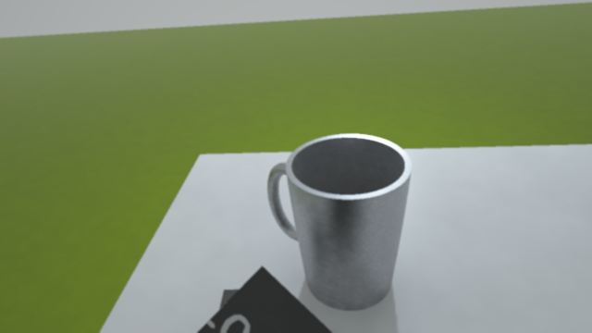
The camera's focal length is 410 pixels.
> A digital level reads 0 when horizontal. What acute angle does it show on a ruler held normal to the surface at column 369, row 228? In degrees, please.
3
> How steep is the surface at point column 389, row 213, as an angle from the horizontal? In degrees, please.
87
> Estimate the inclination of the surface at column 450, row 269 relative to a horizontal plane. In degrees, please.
0
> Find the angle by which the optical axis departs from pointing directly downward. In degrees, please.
59
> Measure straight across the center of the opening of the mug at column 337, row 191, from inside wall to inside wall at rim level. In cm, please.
8
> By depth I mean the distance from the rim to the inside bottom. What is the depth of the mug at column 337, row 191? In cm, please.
10
